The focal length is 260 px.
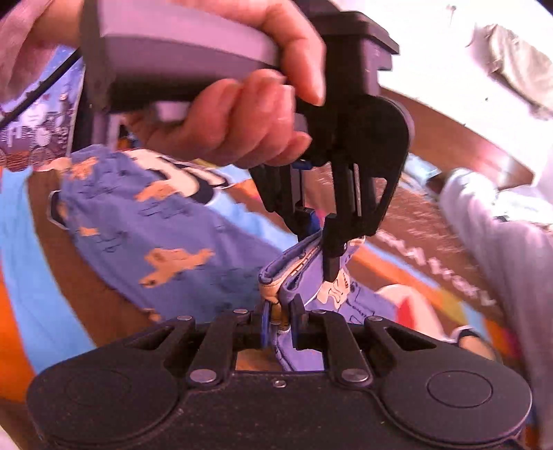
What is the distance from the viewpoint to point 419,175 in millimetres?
1318

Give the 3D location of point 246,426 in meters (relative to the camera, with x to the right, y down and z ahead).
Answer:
(-0.007, 0.037, 0.041)

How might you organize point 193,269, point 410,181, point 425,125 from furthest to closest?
1. point 425,125
2. point 410,181
3. point 193,269

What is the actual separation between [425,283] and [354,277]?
168mm

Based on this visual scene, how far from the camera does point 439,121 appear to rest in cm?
139.8

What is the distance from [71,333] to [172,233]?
0.17 meters

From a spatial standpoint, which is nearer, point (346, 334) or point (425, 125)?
point (346, 334)

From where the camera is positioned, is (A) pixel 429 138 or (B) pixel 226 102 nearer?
(B) pixel 226 102

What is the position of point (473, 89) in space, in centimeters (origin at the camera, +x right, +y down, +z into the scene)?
(140.8, -108.9, 123.9)

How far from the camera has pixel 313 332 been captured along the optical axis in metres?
0.09

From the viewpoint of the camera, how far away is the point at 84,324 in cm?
14.8

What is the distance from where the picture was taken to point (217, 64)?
0.07m

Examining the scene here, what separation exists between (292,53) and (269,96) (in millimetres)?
27

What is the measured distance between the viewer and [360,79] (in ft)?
0.33

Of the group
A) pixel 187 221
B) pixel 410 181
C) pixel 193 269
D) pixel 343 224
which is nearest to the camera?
pixel 343 224

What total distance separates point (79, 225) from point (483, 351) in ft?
1.94

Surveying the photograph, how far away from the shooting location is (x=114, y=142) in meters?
0.82

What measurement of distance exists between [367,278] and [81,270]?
1.207 feet

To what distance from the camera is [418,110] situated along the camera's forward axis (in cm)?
145.2

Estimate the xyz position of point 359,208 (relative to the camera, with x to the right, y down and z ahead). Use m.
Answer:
(0.047, -0.018, 0.147)

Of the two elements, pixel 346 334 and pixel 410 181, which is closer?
pixel 346 334

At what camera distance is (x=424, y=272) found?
1.481 ft

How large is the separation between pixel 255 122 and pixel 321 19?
7.4 centimetres
